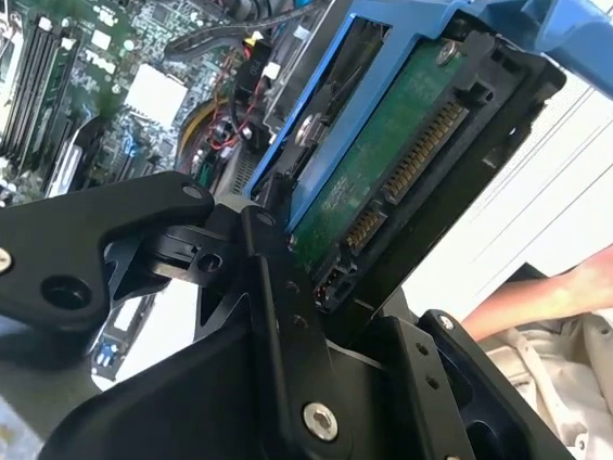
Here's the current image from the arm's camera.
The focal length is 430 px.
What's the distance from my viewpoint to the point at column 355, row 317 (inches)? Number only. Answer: 4.4
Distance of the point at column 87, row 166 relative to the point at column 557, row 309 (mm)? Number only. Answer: 671
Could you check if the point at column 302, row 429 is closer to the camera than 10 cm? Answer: yes
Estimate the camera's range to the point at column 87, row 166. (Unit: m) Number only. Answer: 0.413
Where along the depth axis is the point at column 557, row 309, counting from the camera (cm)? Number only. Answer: 66.1
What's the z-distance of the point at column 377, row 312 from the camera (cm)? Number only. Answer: 11.5
